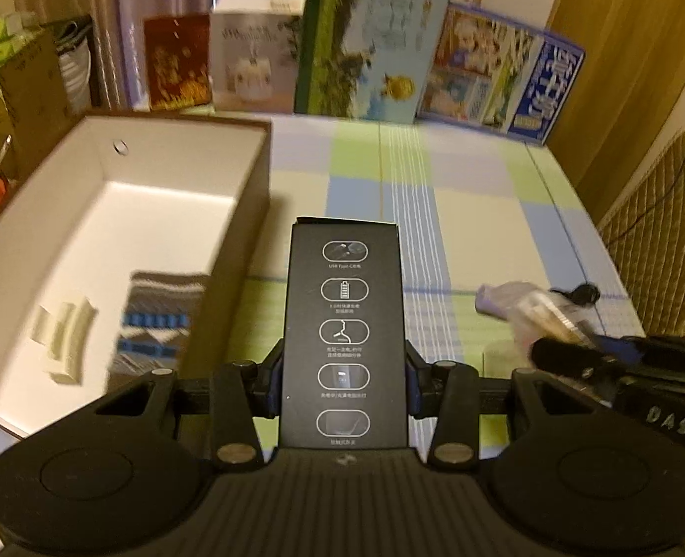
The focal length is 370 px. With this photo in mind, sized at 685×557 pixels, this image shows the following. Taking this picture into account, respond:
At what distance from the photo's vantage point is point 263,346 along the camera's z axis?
0.330 meters

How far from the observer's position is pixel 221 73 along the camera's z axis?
0.478 metres

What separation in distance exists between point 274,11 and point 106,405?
0.522 meters

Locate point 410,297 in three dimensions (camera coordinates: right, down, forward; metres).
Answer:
(0.071, 0.020, 0.386)

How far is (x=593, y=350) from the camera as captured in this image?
152 millimetres

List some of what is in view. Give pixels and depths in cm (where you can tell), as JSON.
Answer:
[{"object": "patterned cloth", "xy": [162, 320], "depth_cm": 29.7}, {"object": "open white-lined cardboard box", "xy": [122, 220], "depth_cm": 38.3}, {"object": "tall black product box", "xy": [343, 320], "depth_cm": 12.0}, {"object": "quilted chair", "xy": [683, 235]}]

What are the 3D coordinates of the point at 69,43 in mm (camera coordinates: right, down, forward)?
(-971, -804, 827)

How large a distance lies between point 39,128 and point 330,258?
124.2 centimetres

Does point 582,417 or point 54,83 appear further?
point 54,83

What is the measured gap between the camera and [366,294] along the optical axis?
0.410ft

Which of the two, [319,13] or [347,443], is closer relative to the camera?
[347,443]

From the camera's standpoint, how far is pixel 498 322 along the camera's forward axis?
0.381m

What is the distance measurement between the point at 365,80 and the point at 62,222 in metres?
0.468

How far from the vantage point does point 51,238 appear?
0.323 meters

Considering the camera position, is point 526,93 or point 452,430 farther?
point 526,93

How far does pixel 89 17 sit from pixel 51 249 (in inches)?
51.39

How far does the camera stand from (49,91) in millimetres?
813

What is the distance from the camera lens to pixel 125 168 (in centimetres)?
39.4
